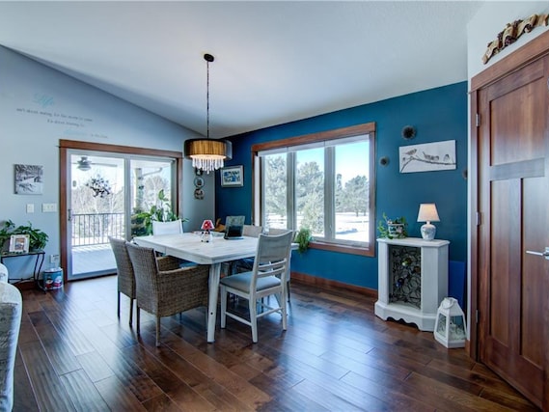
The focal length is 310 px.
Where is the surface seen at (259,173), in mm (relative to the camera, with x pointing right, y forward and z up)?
(-277, 5599, 599)

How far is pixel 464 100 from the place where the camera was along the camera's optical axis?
10.2ft

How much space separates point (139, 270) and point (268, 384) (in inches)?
57.5

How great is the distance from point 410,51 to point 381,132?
1104mm

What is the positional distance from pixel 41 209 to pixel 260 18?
409 centimetres

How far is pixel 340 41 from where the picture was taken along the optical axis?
285 centimetres

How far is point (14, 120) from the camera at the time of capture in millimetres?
4291

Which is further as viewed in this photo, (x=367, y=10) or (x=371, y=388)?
(x=367, y=10)

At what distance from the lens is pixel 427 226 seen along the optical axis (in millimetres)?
3096

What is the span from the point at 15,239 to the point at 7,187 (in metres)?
0.74

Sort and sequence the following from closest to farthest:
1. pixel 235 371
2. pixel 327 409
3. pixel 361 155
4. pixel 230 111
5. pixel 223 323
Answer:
pixel 327 409 < pixel 235 371 < pixel 223 323 < pixel 361 155 < pixel 230 111

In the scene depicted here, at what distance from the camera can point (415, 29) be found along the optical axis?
2.55 m

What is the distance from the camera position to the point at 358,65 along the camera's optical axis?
3.16 metres

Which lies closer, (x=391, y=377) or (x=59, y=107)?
(x=391, y=377)

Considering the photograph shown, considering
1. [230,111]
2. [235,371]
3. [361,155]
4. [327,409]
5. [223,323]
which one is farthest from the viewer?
[230,111]

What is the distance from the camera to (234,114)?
5.02 meters

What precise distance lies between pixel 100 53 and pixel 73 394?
3.72 meters

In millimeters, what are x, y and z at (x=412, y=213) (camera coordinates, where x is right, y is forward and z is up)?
(1614, 3517, -90)

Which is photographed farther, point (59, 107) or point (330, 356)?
point (59, 107)

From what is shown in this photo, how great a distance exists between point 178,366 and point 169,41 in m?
3.18

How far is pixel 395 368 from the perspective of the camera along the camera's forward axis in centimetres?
225

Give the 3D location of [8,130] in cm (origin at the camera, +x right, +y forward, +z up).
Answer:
(-359, 425, 102)

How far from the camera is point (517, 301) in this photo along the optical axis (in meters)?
1.98
